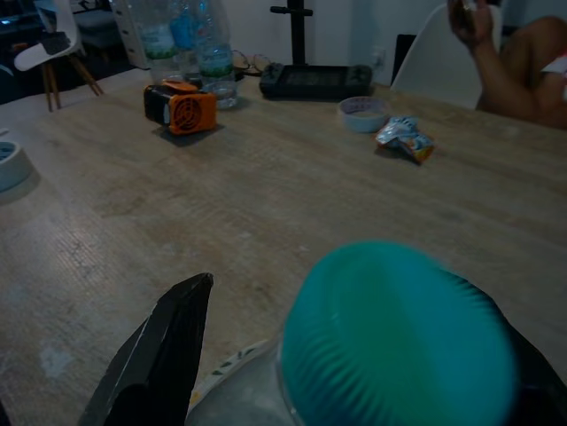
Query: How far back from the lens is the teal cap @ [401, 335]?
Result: about 2.6 inches
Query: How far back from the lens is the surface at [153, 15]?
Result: about 21.3 inches
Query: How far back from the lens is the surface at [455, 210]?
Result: about 13.4 inches
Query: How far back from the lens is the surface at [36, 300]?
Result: about 11.6 inches
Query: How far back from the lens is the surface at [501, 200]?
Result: about 13.6 inches
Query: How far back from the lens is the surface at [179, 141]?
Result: about 19.3 inches
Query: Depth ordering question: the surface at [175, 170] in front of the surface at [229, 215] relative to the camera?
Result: no
